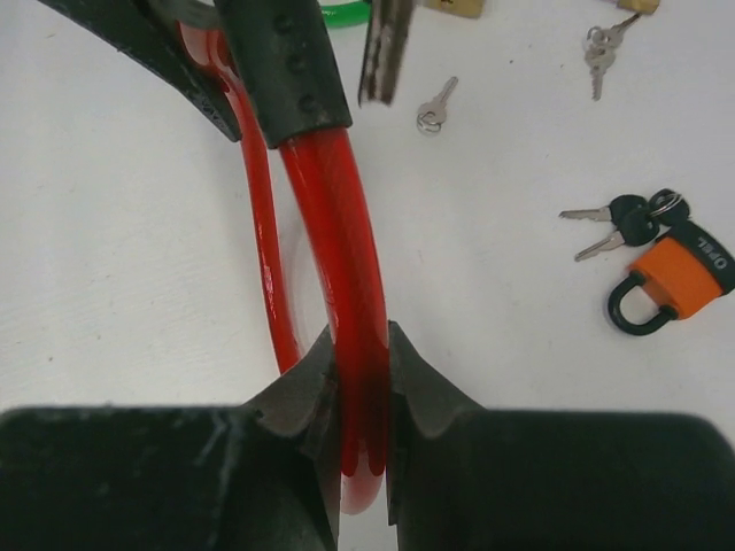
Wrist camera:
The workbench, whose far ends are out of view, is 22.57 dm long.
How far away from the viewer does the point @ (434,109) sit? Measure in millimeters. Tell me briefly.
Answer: I'd say 302 mm.
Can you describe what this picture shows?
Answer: A dark two-fingered gripper holds a shiny red cable with black end pieces above a white surface, where keys and a padlock are lying.
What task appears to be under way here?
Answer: The gripper seems to be picking up or moving an item.
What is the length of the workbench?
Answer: The workbench is 22.57 dm long.
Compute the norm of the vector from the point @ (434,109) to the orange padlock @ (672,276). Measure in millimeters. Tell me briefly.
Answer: Just about 177 mm.
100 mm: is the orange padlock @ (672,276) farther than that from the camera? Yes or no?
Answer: yes
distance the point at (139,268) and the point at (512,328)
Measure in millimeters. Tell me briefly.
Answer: I'd say 229 mm.
